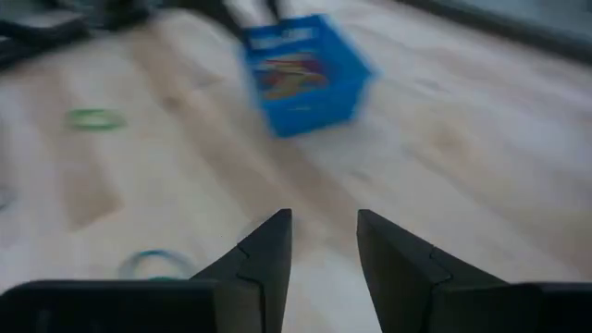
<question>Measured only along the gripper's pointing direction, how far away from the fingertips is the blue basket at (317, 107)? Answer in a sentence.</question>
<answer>The blue basket is 193mm ahead.</answer>
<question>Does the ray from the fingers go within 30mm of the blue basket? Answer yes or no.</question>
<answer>Yes</answer>
